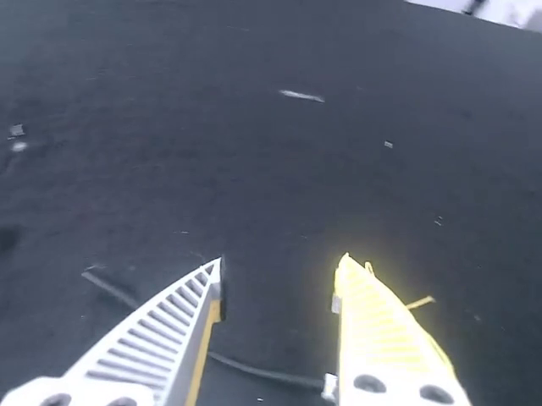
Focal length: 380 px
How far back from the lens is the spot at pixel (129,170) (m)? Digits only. 0.234
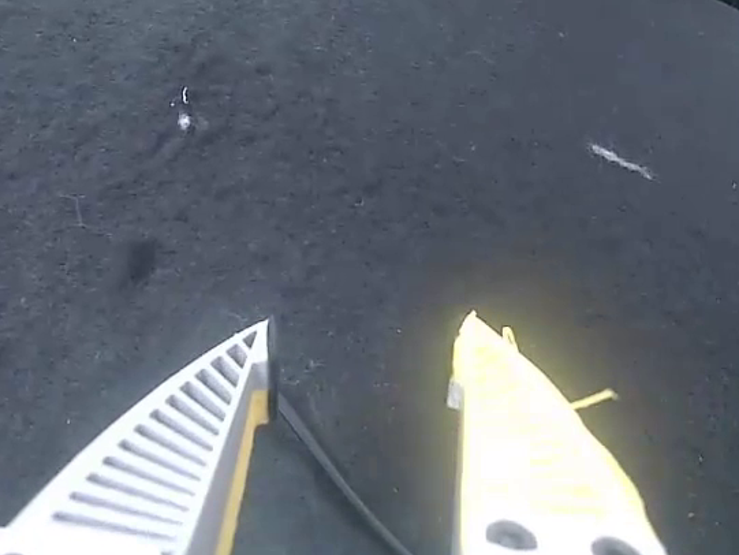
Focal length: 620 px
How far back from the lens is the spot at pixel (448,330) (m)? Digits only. 0.225
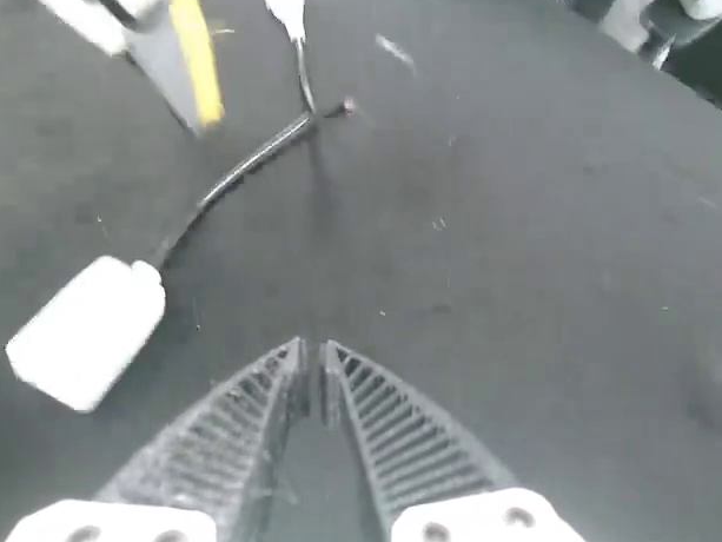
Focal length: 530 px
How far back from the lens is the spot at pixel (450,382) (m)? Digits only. 0.220
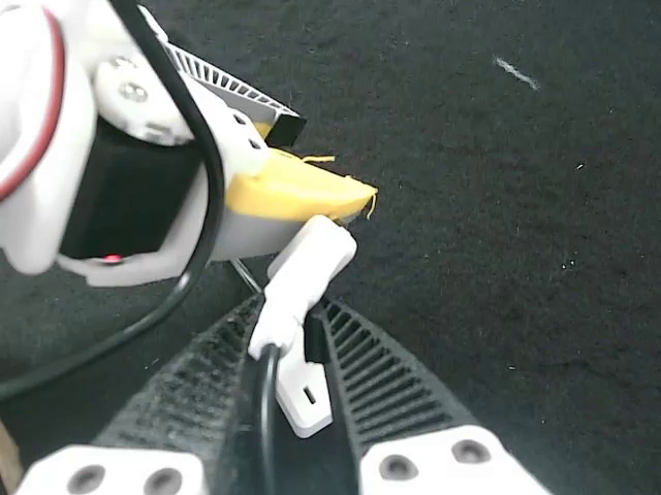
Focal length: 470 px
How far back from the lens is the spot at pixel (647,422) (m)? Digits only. 0.192
